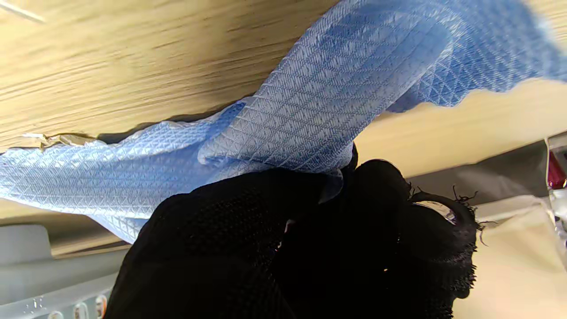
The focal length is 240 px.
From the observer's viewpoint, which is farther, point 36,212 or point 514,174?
point 514,174

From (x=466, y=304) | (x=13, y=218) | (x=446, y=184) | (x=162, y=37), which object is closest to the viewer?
(x=162, y=37)

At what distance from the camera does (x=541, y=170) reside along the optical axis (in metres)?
0.480

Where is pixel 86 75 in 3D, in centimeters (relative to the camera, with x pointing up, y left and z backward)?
(2.6, 5.5, -6.9)

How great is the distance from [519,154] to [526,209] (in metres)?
0.111

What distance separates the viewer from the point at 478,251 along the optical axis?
47.9cm

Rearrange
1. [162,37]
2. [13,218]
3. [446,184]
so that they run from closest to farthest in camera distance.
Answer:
[162,37]
[13,218]
[446,184]

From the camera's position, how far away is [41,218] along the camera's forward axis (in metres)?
0.184

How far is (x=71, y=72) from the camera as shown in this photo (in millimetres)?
68

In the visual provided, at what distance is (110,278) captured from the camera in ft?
0.724

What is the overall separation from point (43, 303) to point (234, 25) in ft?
0.727

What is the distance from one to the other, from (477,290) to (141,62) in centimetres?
64.0

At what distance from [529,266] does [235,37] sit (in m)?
0.675

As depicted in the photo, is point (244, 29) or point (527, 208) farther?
point (527, 208)

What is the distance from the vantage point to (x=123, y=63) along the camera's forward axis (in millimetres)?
68

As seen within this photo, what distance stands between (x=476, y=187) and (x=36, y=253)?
2.301ft

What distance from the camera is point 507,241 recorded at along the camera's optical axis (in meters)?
0.477

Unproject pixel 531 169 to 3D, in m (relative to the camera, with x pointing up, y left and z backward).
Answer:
(-0.010, -0.523, -0.487)

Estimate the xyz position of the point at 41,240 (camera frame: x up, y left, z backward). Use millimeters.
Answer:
(-62, 192, -195)

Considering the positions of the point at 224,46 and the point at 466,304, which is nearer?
the point at 224,46

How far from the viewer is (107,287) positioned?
216mm

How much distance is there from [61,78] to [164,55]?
31 mm

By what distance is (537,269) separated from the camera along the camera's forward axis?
1.485 feet
